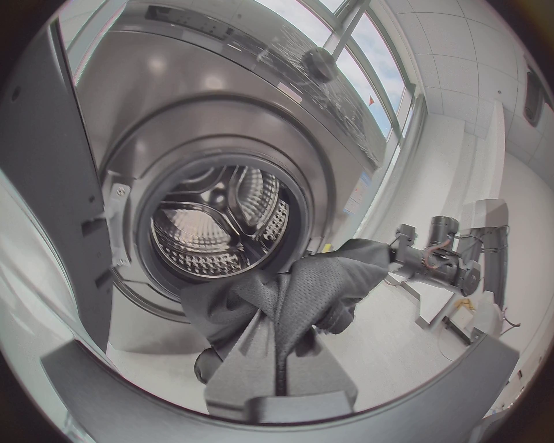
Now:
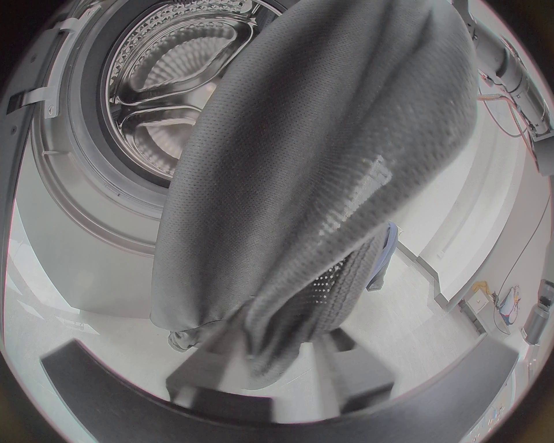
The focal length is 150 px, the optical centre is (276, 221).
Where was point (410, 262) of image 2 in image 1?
[394, 288]
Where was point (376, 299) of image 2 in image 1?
[351, 329]
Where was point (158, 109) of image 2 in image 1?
[174, 202]
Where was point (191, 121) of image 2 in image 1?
[201, 211]
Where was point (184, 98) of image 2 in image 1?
[195, 195]
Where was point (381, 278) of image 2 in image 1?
[351, 314]
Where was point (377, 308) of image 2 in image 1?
[351, 337]
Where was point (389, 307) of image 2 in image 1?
[363, 335]
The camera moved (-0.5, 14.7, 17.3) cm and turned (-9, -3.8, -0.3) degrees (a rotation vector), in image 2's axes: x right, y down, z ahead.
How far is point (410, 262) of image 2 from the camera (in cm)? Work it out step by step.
Same point in image 1: (394, 288)
Lens distortion: too large to triangulate
Depth ~ 157.2 cm
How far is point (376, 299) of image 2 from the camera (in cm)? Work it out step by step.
Same point in image 1: (351, 329)
Lens distortion: too large to triangulate
Depth ~ 62.1 cm
